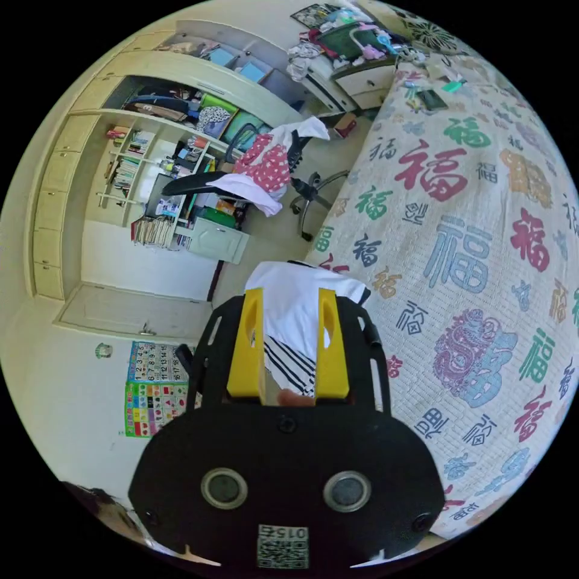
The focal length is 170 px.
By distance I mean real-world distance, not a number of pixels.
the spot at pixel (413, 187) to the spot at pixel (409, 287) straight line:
32.4 cm.
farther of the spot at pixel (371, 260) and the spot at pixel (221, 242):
The spot at pixel (221, 242).
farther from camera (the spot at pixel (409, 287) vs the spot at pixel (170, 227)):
The spot at pixel (170, 227).
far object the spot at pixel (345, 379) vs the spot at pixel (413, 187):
The spot at pixel (413, 187).
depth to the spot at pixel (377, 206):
47.3 cm.
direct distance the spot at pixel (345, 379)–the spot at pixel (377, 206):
59.1 cm.
